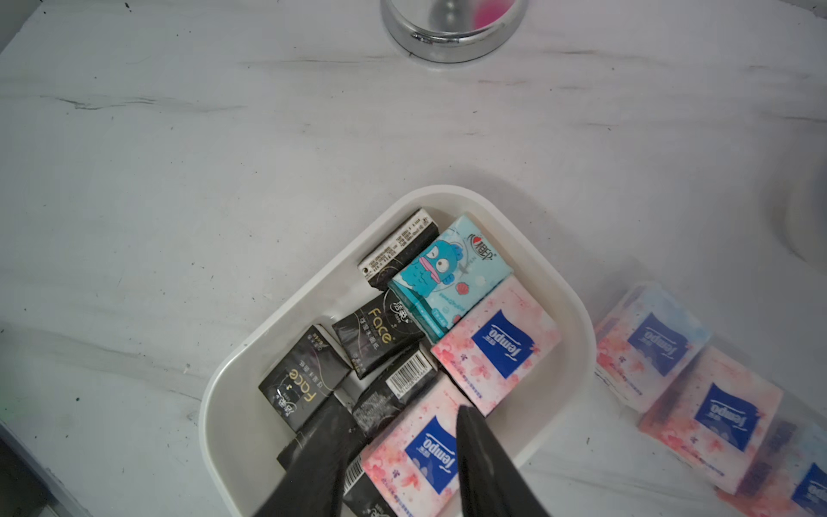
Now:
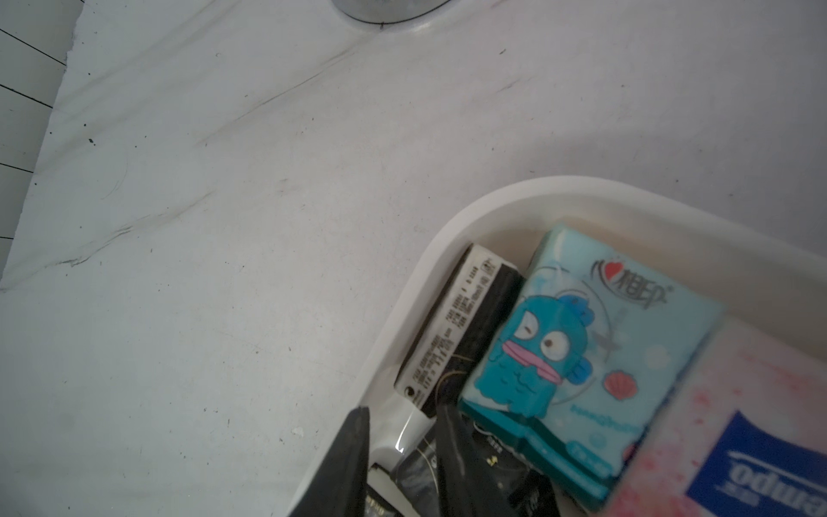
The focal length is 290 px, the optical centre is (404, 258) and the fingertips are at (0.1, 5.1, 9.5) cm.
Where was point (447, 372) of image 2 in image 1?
[388, 266]
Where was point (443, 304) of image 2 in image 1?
[397, 232]
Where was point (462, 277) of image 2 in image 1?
[410, 222]
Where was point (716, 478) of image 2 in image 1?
[484, 333]
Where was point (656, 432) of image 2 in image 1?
[470, 313]
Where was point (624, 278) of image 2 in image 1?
[480, 244]
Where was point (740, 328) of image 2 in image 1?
[513, 279]
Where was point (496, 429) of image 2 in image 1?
[404, 297]
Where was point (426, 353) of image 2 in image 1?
[380, 254]
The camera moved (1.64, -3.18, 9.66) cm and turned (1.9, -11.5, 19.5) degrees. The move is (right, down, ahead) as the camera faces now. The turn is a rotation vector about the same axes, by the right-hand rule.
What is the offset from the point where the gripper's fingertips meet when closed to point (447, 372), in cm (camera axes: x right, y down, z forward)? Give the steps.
Match in image 1: (388, 266)
Lens distortion: small
With the camera's turn undone = (388, 266) rotated by (-1.9, 11.5, -19.5) degrees = (451, 271)
Parallax in y = 271 - 372 = -101 px
Pixels from centre = 271 - 258 = 13 px
Depth = (focal length * move down - pixels from centre * move ahead) / parallax = (290 * (-3.18) - 13 * 9.66) / (-101) = (-922.2 - 125.58) / (-101) = -1047.78 / (-101) = 10.4 cm
Right of the camera ~ 1.6 cm
Down from the camera ~ 3.8 cm
From the fingertips = (right, down, depth) - fingertips = (1.6, 3.8, 10.4) - (0.1, 5.1, 9.5) = (1.5, -1.3, 0.9) cm
Is that point where the fingertips would close? maybe
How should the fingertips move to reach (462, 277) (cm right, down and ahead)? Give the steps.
Match in image 1: (410, 222)
Lens distortion: small, but non-square pixels can throw off triangulation
Depth ~ 11.1 cm
Right of the camera = (x - centre x) * depth / focal length = (462 - 404) * 11.1 / 290 = 2.2 cm
Down from the camera = (y - centre y) * depth / focal length = (277 - 258) * 11.1 / 290 = 0.7 cm
From the fingertips = (right, down, depth) - fingertips = (2.2, 0.7, 11.1) - (0.1, 5.1, 9.5) = (2.1, -4.4, 1.6) cm
Is that point where the fingertips would close? no
